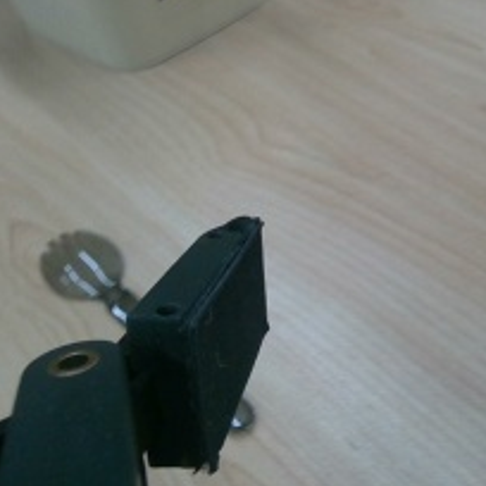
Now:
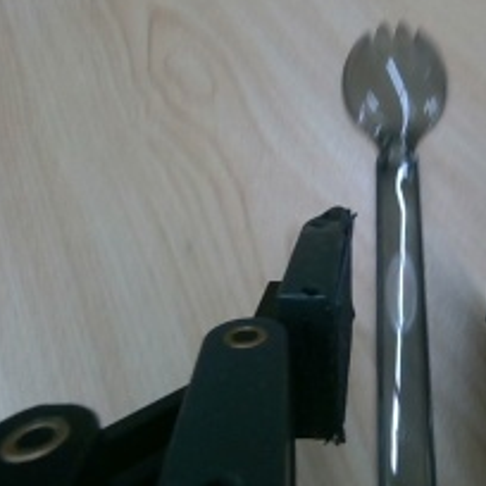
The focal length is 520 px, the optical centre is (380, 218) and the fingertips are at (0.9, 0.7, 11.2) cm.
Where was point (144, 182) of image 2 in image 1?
[18, 337]
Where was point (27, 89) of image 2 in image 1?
out of view
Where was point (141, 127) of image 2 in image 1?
[12, 302]
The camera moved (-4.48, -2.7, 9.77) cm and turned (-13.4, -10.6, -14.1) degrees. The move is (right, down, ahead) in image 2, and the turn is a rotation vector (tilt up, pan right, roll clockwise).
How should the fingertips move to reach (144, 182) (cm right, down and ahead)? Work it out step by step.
Match in image 1: (18, 337)
Lens distortion: small
Without the rotation = (18, 337) rotated by (13.4, 10.6, 14.1) degrees = (145, 138)
Disparity in y = 138 - 182 = -44 px
Pixels from centre = 138 - 218 = -80 px
Depth = (focal length · move down - pixels from centre · move ahead) / disparity = (520 · (-2.7) - (-80) · 9.77) / (-44) = (-1404 - (-781.6)) / (-44) = -622.4 / (-44) = 14.1 cm
Right of the camera = (x - centre x) · depth / focal length = (144 - 380) · 14.1 / 520 = -6.4 cm
Down from the camera = (y - centre y) · depth / focal length = (182 - 218) · 14.1 / 520 = -1.0 cm
From the fingertips = (right, down, depth) - fingertips = (-6.4, -1.0, 14.1) - (0.9, 0.7, 11.2) = (-7.3, -1.7, 2.9) cm
Between the fingers? no
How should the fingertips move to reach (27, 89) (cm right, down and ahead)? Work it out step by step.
Match in image 1: out of view, so can't triangulate
Estimated depth ≈ 16.4 cm
Right of the camera ≈ -11.3 cm
Down from the camera ≈ -4.1 cm
From the fingertips = (right, down, depth) - fingertips = (-11.3, -4.1, 16.4) - (0.9, 0.7, 11.2) = (-12.2, -4.8, 5.2) cm
Between the fingers? no
